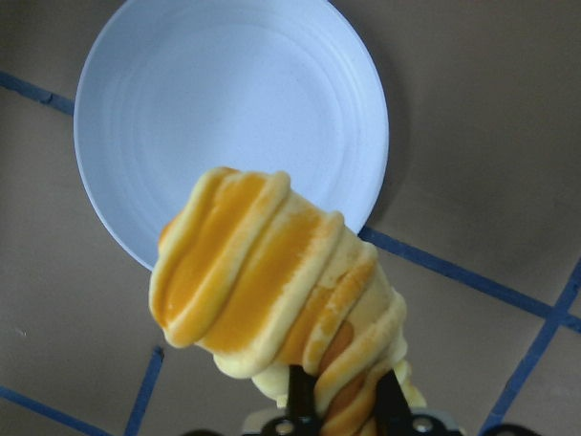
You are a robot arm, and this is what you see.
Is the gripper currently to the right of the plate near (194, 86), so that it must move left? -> yes
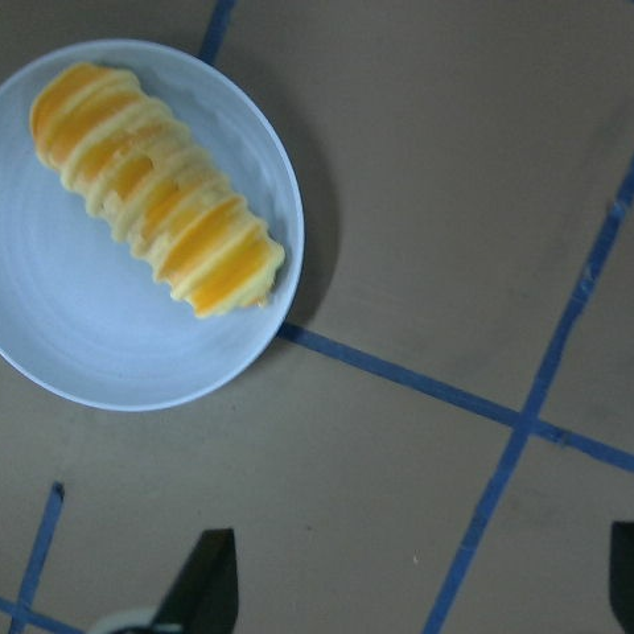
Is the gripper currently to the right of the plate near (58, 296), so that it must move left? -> yes
